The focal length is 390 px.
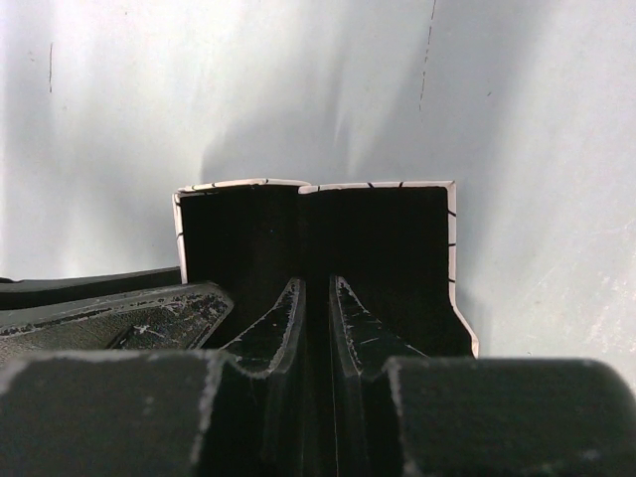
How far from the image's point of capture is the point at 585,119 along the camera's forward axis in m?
0.112

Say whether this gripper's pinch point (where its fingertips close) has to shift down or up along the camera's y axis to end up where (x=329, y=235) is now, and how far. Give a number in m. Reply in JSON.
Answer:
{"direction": "up", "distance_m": 0.019}

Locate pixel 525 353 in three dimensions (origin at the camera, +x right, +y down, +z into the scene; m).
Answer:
(0.069, 0.038, 0.131)

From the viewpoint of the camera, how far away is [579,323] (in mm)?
122

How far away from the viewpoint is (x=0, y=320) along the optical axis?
0.118m

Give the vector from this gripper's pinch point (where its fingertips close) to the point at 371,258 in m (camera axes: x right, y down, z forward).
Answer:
(0.018, -0.011, -0.012)

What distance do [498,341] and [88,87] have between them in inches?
9.01

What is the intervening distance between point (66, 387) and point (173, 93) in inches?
6.83

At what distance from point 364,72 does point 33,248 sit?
0.807 feet

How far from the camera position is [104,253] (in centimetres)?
22.2

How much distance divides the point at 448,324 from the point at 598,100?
81mm

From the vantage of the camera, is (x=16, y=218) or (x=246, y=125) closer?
(x=246, y=125)

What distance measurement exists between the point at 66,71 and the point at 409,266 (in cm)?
21.1

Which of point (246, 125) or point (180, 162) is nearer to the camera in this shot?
point (246, 125)

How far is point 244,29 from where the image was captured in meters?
0.156

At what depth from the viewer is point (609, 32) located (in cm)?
10.6

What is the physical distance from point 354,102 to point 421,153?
3.1 cm

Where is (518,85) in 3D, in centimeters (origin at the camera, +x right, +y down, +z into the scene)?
(6.0, -4.8, 11.8)

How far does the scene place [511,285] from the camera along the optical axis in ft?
0.423

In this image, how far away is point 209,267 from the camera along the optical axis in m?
0.147

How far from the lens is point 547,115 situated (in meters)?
0.116

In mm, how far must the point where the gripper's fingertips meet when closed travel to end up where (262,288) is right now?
22

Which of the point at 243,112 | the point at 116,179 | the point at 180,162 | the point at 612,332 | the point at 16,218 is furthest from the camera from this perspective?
the point at 16,218

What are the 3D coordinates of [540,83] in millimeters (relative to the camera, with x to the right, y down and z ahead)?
(65, -47, 115)

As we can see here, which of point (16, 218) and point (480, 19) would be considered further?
point (16, 218)

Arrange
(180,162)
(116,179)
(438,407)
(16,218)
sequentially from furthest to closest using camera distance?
(16,218)
(116,179)
(180,162)
(438,407)

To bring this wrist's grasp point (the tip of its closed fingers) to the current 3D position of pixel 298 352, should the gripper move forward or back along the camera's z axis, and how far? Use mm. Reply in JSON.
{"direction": "back", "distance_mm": 55}
